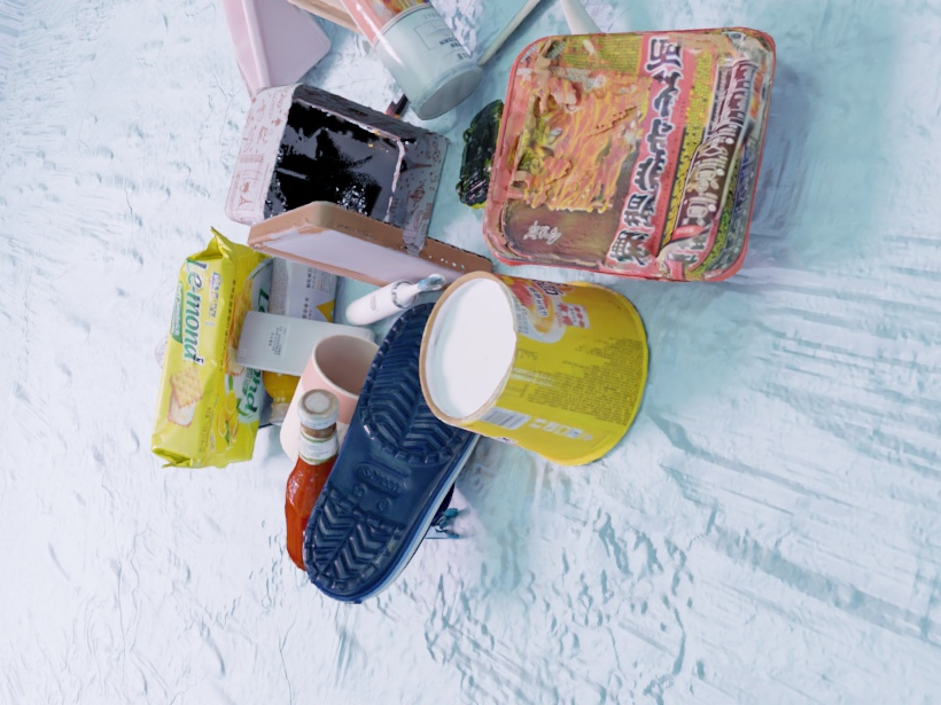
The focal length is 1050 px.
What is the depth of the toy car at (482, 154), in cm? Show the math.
Opposite edges: (491, 101), (471, 207)
True span across the view ≈ 9.2 cm
Span in pixels = √((491 − 471)² + (207 − 101)²) = 108 px
Depth = focal length × true span / span in pixels = 1050 × 9.2 / 108 = 89.4 cm
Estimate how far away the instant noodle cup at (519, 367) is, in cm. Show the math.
Opposite edges: (418, 367), (648, 367)
True span across the view ≈ 16.3 cm
Span in pixels = 648 − 418 = 230 px
Depth = focal length × true span / span in pixels = 1050 × 16.3 / 230 = 74.4 cm
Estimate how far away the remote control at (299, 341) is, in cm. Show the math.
Opposite edges: (243, 321), (374, 342)
True span across the view ≈ 12.7 cm
Span in pixels = √((374 − 243)² + (342 − 321)²) = 133 px
Depth = focal length × true span / span in pixels = 1050 × 12.7 / 133 = 100.3 cm
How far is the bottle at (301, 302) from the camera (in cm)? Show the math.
Opposite edges: (292, 261), (278, 424)
True span across the view ≈ 16.6 cm
Span in pixels = √((292 − 278)² + (424 − 261)²) = 164 px
Depth = focal length × true span / span in pixels = 1050 × 16.6 / 164 = 106.3 cm
